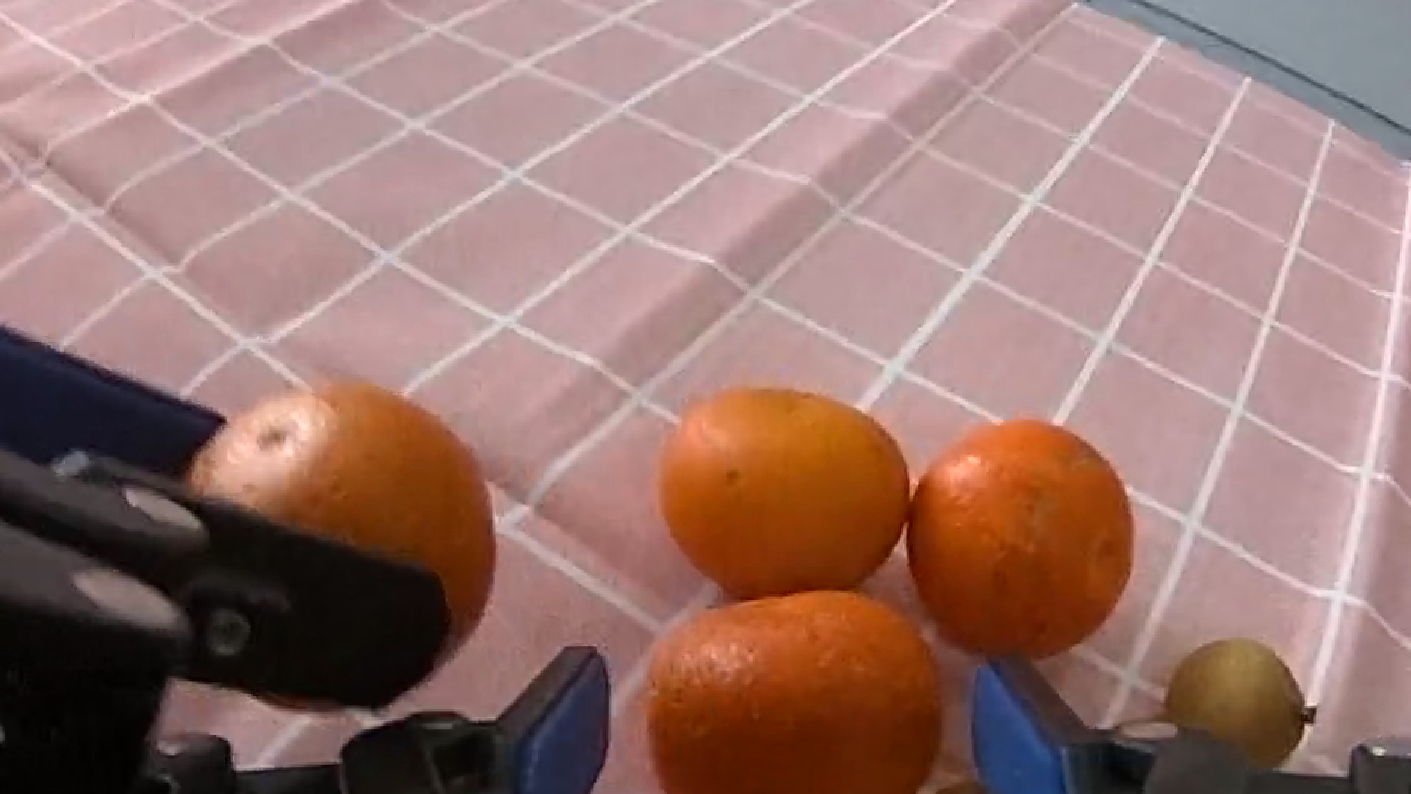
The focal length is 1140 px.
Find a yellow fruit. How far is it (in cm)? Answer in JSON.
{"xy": [1239, 693], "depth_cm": 18.3}
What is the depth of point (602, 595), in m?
0.201
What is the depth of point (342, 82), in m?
0.307
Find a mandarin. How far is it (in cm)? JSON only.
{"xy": [1021, 522], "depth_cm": 18.5}
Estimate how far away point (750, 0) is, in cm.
38.2
